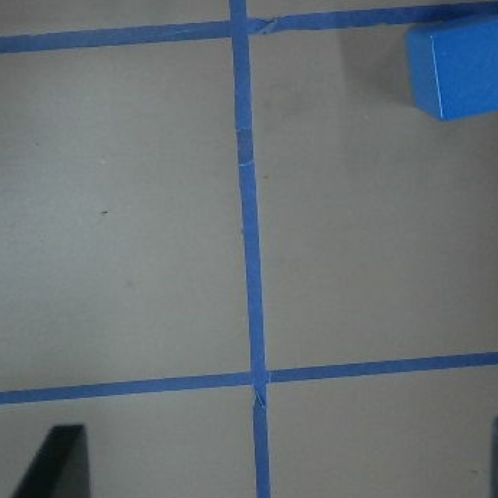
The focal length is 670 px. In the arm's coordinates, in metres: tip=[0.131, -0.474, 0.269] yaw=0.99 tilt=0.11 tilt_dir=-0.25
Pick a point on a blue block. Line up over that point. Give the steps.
Blue block: pixel (467, 67)
Going straight down, the gripper lands at: (239, 193)
Offset right in the image ≈ 0.124 m
Offset up in the image ≈ 0.078 m
Image right, in the arm's axes = (cos(yaw), sin(yaw)) = (cos(0.99), sin(0.99)) = (0.549, 0.836)
Image up, in the arm's axes = (-sin(yaw), cos(yaw)) = (-0.836, 0.549)
Move = offset right × image right + offset up × image up = 0.124 × (0.549, 0.836) + 0.078 × (-0.836, 0.549) = (0.003, 0.146) m
New position = tip + move = (0.131, -0.474) + (0.003, 0.146) = (0.134, -0.328) m
Distance to move = √(0.003² + 0.146²) = 0.146 m
Lined up to begin with (within 0.02 m)? 0.146 ≥ 0.02, so no
